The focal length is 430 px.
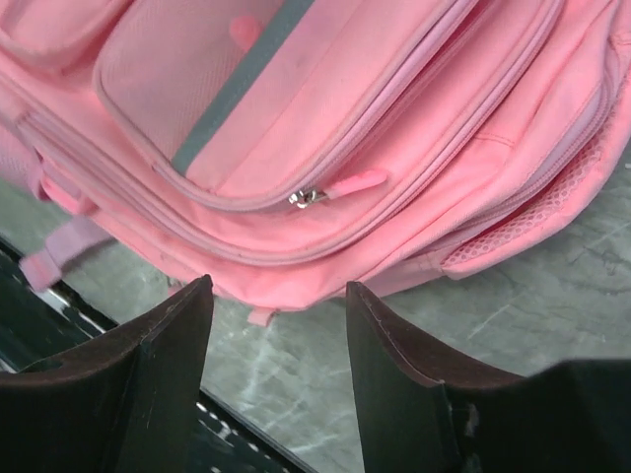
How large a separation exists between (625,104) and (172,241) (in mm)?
220

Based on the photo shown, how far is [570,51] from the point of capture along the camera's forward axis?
0.184 meters

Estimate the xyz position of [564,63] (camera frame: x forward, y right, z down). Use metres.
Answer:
(0.184, 0.105, -0.073)

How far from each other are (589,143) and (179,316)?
191 millimetres

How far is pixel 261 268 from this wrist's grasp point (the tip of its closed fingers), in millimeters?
66

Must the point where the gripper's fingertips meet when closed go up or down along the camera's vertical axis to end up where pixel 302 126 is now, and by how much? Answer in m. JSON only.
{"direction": "up", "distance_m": 0.067}

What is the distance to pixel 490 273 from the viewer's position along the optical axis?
255 mm

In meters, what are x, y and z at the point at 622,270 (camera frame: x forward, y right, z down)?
(0.246, 0.171, 0.019)

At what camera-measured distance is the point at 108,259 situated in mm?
287

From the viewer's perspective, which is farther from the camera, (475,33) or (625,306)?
(625,306)

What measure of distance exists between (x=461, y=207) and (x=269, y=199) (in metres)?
0.082

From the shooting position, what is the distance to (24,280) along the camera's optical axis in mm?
295

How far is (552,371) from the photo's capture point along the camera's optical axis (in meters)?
0.036

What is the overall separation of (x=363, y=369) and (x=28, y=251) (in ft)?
0.955

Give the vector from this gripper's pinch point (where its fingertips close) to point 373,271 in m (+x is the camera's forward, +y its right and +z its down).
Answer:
(0.047, 0.039, -0.002)

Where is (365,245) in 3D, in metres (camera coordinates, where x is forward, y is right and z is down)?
(0.198, 0.023, 0.004)

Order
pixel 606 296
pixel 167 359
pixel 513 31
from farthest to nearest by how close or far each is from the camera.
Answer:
pixel 606 296 > pixel 513 31 > pixel 167 359

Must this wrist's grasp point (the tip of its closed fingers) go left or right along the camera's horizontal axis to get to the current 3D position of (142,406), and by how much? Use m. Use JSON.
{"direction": "left", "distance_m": 0.019}

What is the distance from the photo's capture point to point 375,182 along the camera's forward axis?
0.619ft

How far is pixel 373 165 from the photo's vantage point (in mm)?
197

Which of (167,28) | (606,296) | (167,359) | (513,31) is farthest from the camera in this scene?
(606,296)

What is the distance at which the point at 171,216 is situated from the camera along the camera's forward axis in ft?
0.712

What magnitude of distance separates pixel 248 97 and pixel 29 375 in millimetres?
154

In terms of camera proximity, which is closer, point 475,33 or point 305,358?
point 475,33

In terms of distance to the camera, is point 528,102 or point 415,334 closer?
point 415,334

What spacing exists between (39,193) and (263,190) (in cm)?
15.8

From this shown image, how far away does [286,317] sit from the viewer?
0.883 feet
